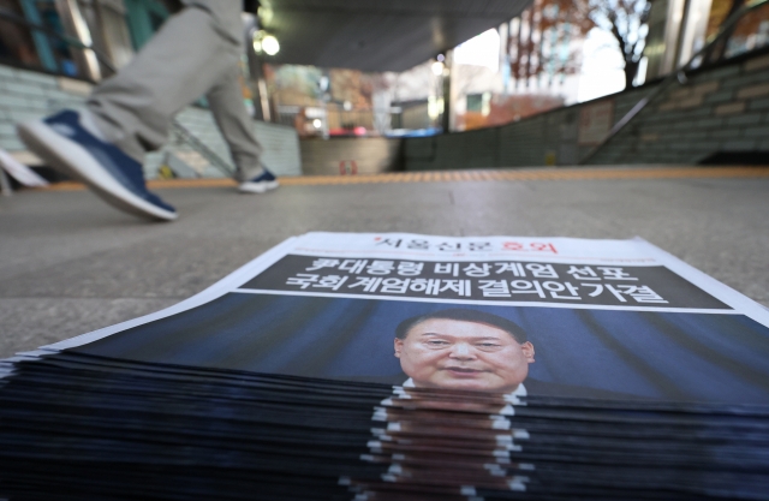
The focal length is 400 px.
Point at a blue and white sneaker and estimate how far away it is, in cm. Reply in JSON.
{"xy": [94, 163], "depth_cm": 62.0}
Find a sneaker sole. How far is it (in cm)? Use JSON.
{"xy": [85, 170], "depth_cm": 61.3}
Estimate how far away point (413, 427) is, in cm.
23.3
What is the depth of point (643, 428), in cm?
22.9
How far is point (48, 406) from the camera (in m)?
0.243
